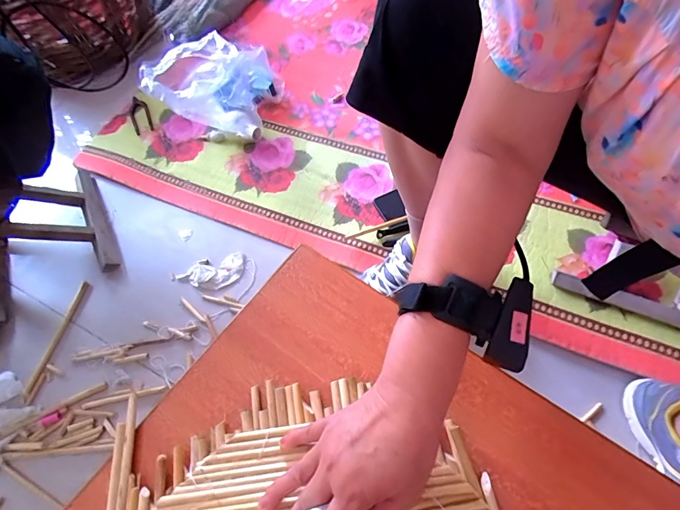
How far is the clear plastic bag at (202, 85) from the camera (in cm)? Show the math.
Edge pixels: (141, 65), (262, 127)
True size ≈ 28.2 cm
Size in pixels = √((262 − 141)² + (127 − 65)²) = 136 px
Focal length ≈ 380 px
Depth = focal length × true size ÷ size in pixels = 380 × 28.2 ÷ 136 = 78.8 cm
